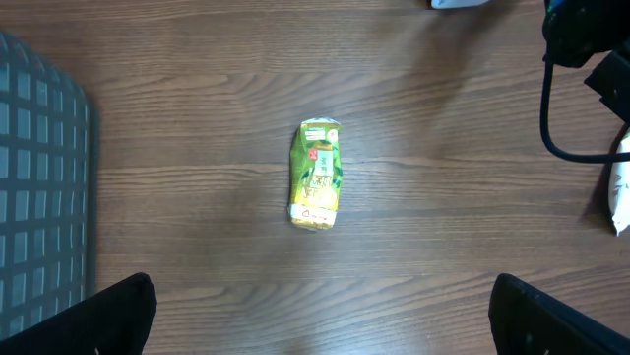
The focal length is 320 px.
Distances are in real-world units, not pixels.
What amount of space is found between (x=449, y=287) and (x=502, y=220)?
0.120 metres

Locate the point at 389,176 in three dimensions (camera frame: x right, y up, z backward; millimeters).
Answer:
(101, 3, -439)

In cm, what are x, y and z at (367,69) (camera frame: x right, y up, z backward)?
(7.2, 15.2, -44.5)

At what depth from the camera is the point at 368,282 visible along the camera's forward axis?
0.433m

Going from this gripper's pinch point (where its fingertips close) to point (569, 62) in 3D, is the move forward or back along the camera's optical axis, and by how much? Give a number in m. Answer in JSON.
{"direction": "forward", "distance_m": 0.144}

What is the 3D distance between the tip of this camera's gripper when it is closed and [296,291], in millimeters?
353

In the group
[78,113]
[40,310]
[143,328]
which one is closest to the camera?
[143,328]

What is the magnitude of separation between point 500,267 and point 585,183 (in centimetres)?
17.3

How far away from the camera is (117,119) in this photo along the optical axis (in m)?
0.427

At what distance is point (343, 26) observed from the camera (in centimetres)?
44.6

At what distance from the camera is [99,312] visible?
71mm

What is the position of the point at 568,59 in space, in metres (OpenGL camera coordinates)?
(0.190, 0.089, -0.237)

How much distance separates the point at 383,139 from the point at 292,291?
0.239 meters

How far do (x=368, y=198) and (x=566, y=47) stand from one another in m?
0.264

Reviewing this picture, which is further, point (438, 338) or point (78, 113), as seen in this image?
point (438, 338)

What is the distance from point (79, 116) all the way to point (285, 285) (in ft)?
1.082

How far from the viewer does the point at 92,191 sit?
16.28 inches

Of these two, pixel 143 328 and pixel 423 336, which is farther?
pixel 423 336

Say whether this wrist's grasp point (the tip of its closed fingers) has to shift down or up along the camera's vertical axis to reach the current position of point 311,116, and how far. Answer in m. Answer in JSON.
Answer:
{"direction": "up", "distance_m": 0.118}

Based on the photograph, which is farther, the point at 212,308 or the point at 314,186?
the point at 212,308

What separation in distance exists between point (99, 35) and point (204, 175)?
9.40 inches

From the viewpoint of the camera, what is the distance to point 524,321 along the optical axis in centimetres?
7.5

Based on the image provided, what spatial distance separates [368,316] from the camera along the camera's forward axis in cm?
43.1

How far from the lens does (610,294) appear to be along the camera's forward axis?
44.6 cm

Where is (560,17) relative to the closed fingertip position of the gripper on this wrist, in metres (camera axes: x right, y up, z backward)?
(0.170, 0.145, -0.123)

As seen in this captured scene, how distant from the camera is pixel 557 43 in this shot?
231 mm

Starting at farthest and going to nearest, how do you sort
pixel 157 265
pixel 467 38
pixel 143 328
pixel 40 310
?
pixel 467 38
pixel 157 265
pixel 40 310
pixel 143 328
